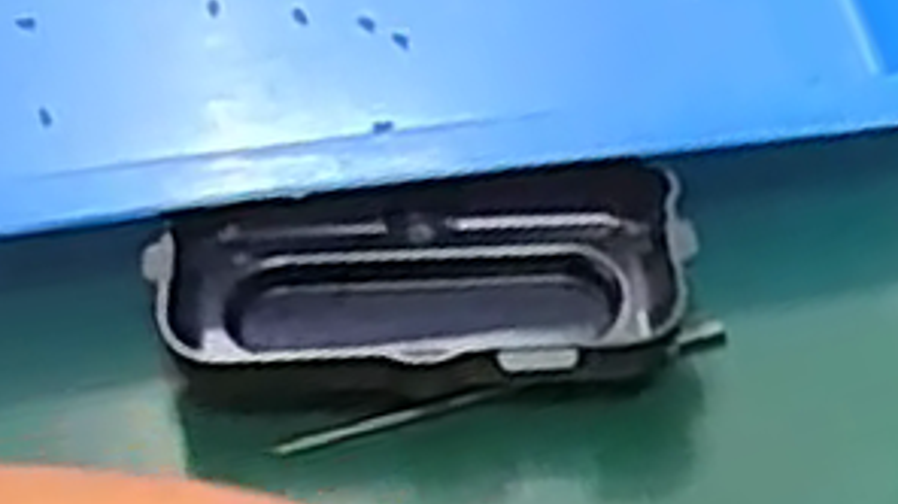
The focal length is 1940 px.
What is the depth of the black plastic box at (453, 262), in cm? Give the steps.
Edges: (143, 276), (695, 251)
Physical size ≈ 11.8 cm
Size in the image = sqrt((695 - 143)^2 + (276 - 251)^2) = 553 px
Distance = focal length * physical size / size in the image = 1940 * 11.8 / 553 = 41.4 cm
